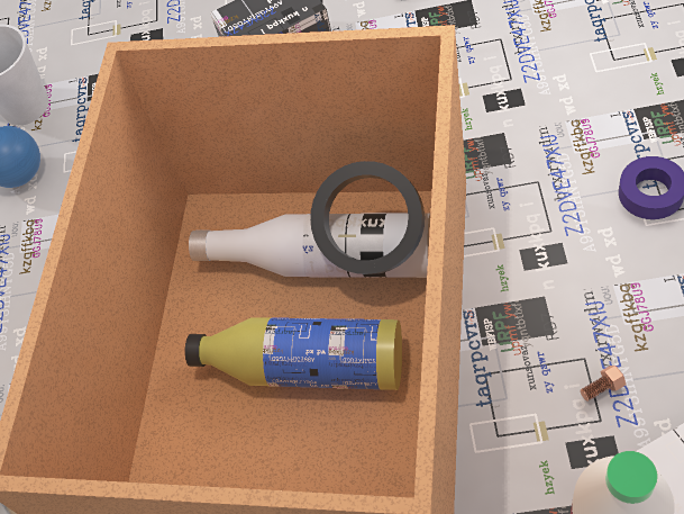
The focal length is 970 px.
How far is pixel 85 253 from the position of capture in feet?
2.530

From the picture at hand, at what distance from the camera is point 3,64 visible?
110.5 cm

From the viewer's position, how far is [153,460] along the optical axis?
2.831 feet

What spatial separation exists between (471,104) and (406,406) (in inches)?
13.64

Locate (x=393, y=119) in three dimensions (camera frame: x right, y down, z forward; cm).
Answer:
(4.7, -12.4, 87.8)

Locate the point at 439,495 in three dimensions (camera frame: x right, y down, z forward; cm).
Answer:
(6.6, 16.1, 65.1)

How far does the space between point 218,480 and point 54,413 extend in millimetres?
184

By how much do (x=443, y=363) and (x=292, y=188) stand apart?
363 mm

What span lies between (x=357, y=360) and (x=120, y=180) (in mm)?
259

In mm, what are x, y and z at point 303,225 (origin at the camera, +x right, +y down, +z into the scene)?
(-36, -29, 898)

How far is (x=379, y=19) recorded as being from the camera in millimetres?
1106

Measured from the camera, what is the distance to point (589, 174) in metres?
0.954

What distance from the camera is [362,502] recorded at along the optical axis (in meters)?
0.593

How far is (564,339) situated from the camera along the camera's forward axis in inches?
34.16

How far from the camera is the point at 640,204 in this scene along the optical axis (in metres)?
0.906

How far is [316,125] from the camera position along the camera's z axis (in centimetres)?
89.5
